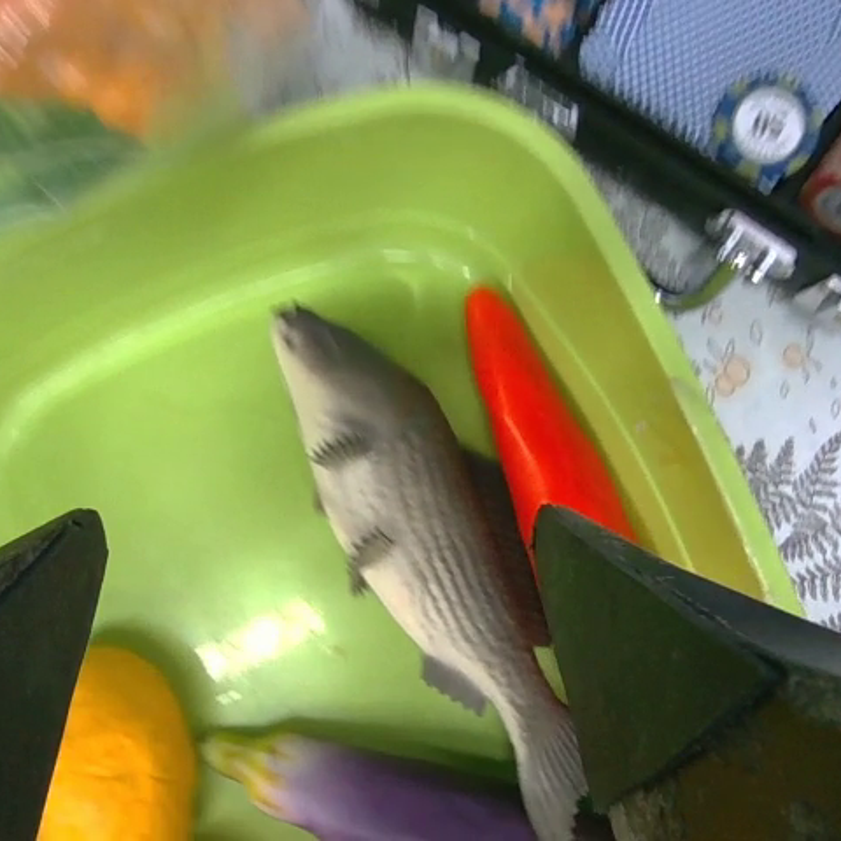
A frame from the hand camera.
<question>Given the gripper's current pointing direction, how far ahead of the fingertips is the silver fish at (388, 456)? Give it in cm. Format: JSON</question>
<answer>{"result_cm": 8.3}</answer>
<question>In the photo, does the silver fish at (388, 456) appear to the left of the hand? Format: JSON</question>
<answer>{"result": false}</answer>
